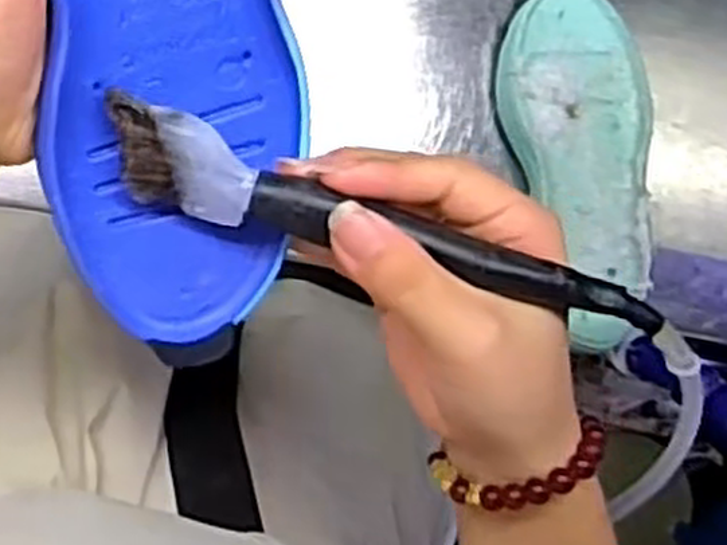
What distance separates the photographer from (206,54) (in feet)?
1.036

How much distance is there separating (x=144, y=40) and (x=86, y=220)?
0.061 metres

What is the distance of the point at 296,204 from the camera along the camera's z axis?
1.015ft

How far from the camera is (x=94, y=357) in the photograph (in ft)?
1.436

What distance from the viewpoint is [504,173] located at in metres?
0.585

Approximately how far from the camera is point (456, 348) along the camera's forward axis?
30.9cm

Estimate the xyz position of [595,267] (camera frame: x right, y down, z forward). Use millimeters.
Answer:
(126, -4, 593)

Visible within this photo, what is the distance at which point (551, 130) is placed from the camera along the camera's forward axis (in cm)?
57.5

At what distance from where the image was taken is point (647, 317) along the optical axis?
12.76 inches

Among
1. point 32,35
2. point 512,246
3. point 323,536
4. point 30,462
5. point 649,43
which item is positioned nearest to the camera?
point 32,35

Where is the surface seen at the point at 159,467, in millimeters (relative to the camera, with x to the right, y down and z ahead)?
(-86, 81, 433)

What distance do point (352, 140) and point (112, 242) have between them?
289mm

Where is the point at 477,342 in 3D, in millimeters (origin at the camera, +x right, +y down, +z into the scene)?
(32, 20, 309)

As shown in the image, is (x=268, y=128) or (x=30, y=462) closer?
(x=268, y=128)

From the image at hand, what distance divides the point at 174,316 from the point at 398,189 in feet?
0.285

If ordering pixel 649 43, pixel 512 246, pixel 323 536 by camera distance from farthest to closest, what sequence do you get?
pixel 649 43 > pixel 323 536 > pixel 512 246

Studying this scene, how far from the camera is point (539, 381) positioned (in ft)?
1.071

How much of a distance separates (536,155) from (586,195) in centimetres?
3.7

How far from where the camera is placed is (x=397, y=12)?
0.580m

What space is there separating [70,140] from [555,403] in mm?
171

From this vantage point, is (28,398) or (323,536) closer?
(28,398)

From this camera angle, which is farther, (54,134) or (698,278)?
(698,278)
